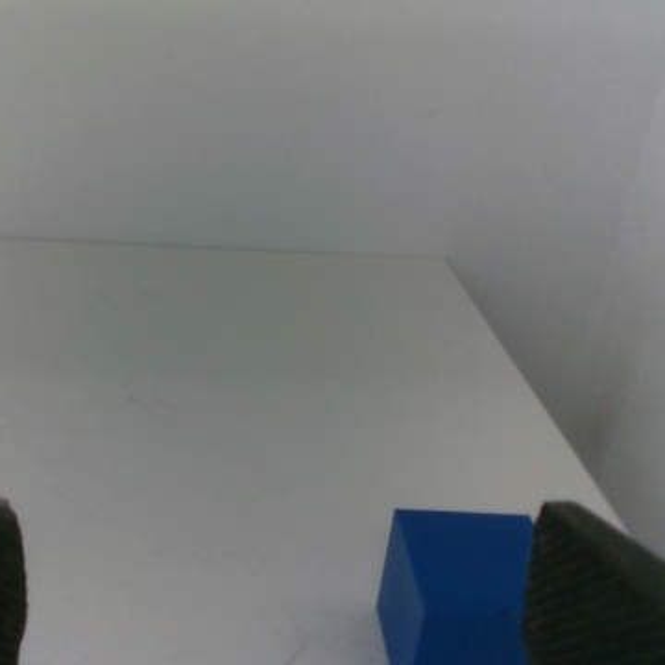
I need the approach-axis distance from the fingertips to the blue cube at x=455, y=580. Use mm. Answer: About 125mm along the axis.
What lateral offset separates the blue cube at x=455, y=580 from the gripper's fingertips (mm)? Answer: 63mm to the right to line up with the blue cube at x=455, y=580.
